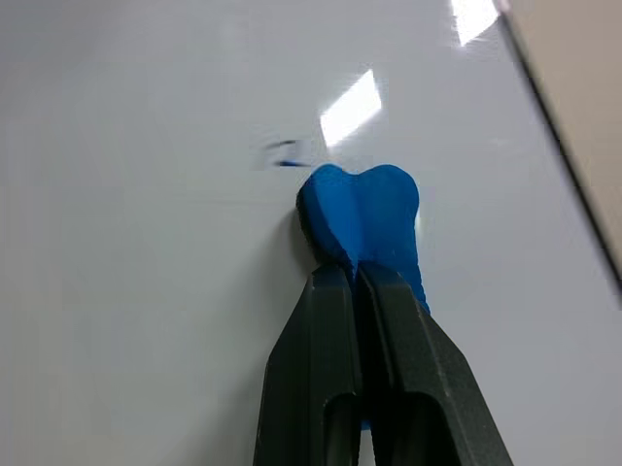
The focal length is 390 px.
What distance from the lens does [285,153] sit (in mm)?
121

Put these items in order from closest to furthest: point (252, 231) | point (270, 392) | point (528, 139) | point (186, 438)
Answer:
point (270, 392), point (186, 438), point (252, 231), point (528, 139)

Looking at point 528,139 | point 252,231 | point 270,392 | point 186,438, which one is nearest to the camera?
point 270,392

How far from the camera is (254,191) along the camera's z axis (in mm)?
114

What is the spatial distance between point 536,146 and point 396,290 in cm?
11.5

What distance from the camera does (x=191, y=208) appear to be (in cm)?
10.8

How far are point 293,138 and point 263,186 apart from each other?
0.79 inches

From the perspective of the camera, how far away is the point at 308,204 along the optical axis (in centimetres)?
10.6

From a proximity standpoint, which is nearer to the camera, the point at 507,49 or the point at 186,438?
the point at 186,438

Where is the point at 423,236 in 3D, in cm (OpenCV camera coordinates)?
(3.8, 0.1, 12.5)

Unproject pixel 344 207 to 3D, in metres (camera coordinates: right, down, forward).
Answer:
(0.011, -0.007, 0.108)

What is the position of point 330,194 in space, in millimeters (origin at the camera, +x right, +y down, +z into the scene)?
(7, -11, 109)

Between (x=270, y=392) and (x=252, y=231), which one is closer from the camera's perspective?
(x=270, y=392)

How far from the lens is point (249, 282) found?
105 mm

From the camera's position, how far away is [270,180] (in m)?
0.117

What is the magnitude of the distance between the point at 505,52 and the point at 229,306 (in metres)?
0.156

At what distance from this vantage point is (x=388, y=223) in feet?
0.357

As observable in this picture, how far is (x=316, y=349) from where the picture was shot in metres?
0.063

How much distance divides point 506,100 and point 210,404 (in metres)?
0.156

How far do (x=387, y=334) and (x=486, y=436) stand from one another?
21mm

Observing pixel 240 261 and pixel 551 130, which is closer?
pixel 240 261

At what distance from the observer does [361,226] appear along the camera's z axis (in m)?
0.105
